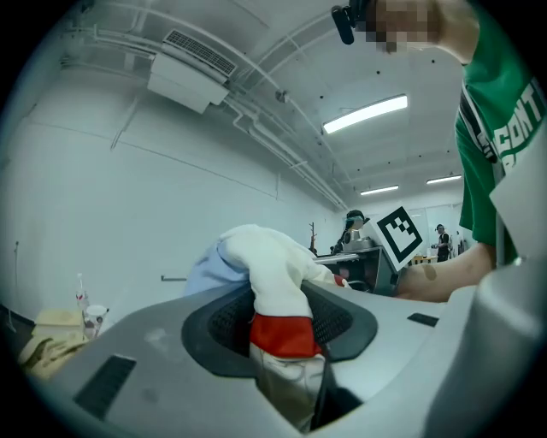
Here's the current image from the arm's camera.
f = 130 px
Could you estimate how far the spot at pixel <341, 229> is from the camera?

The depth of the spot at pixel <341, 229> is 509 centimeters.

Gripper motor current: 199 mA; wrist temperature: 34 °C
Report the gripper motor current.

199 mA

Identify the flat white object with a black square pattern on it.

A fiducial marker

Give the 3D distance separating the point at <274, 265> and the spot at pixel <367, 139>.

The distance from the point at <274, 265> to the spot at pixel <367, 139> is 386 centimeters.

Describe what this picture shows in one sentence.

A fisheye view inside a white-walled room shows a gripper with dark jaws around a white, red and blue piece of fabric, with a person in a green shirt on the right and other people in the background.

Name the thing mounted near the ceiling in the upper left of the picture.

An air conditioning unit or vent

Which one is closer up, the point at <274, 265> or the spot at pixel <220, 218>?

Comparing the point at <274, 265> with the spot at pixel <220, 218>, the nearer to the camera is the point at <274, 265>.

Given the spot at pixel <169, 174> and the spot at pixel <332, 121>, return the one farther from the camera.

Between the spot at pixel <169, 174> and the spot at pixel <332, 121>, the object deeper in the scene is the spot at pixel <332, 121>.

